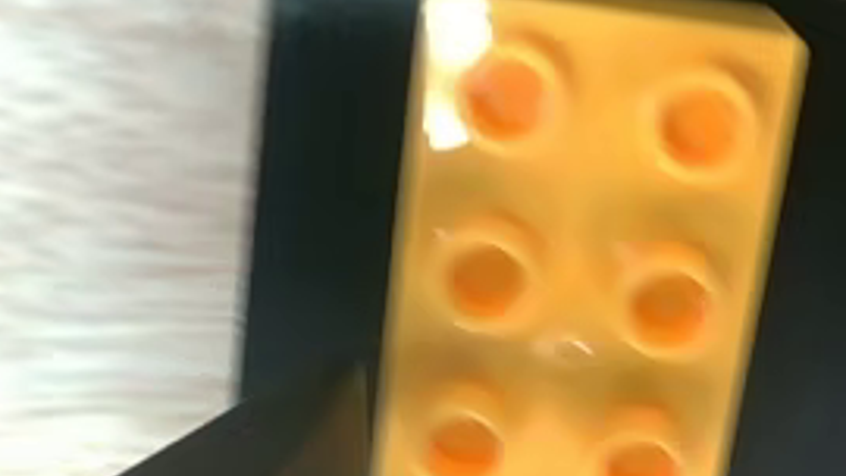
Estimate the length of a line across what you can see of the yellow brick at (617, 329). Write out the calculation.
Real span ≈ 3.3 cm
Endpoints: (390, 298), (747, 347)
Span in pixels = √((747 − 390)² + (347 − 298)²) = 360 px
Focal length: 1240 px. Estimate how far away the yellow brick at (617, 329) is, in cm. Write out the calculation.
Depth = focal length × real span / span in pixels = 1240 × 3.3 / 360 = 11.4 cm
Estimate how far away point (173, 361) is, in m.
0.140
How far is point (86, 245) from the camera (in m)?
0.137
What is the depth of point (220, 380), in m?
0.141
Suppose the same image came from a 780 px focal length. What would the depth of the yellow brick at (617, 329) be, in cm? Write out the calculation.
Depth = focal length × real span / span in pixels = 780 × 3.3 / 360 = 7.2 cm
